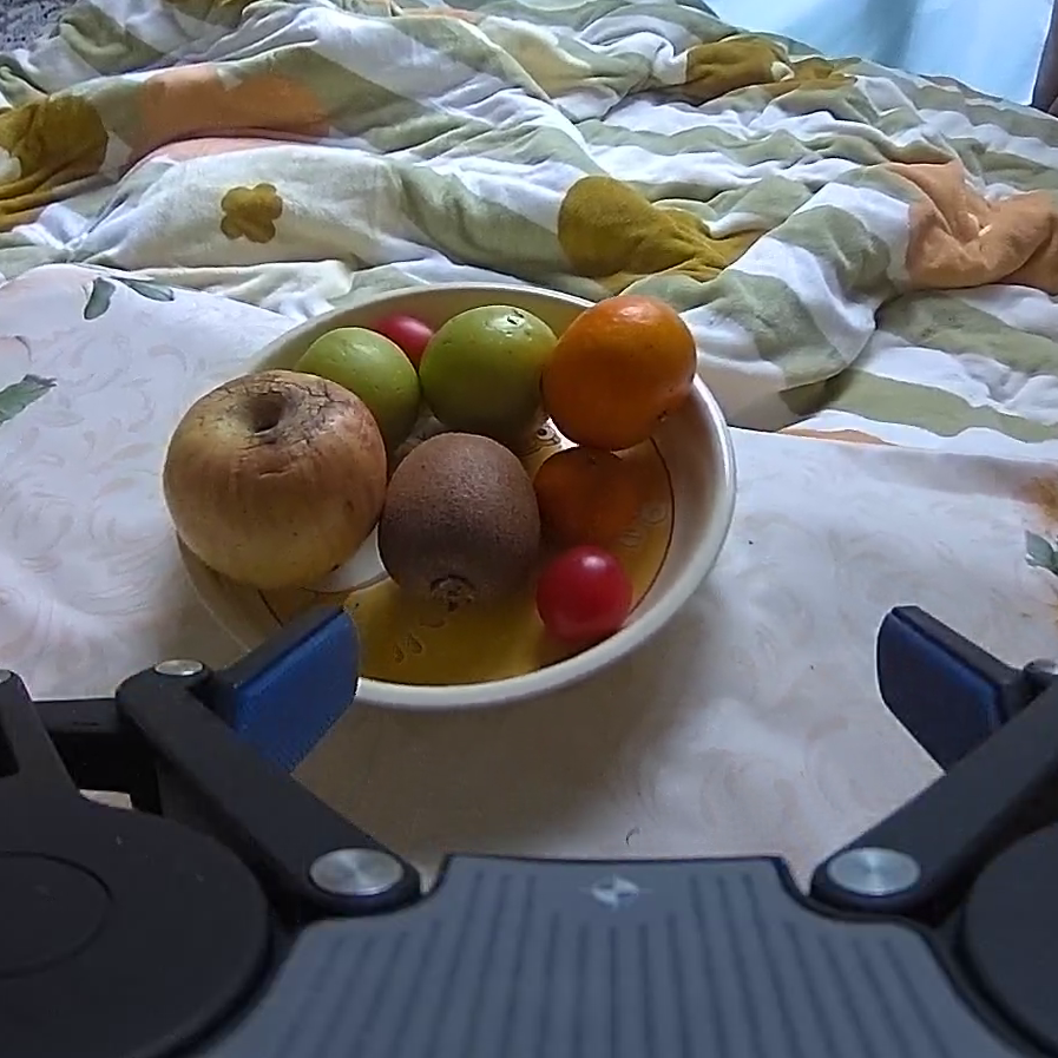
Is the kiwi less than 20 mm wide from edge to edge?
Nope.

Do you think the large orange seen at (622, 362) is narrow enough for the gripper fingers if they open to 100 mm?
Yep.

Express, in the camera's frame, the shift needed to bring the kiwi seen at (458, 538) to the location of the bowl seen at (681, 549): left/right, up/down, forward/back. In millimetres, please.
Right 70 mm, down 7 mm and forward 28 mm.

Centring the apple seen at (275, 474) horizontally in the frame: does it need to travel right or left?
Right.

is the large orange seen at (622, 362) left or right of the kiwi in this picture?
Right.

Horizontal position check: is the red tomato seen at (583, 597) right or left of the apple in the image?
Right.

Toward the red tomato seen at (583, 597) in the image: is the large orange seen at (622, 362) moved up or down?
Down.

